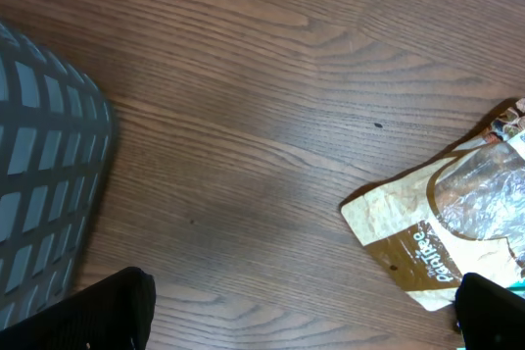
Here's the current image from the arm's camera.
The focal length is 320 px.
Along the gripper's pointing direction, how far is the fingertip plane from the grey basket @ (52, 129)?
0.106 m
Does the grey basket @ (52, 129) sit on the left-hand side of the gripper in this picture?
Yep
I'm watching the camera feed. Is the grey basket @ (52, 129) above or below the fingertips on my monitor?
Above
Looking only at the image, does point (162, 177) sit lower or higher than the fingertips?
Higher
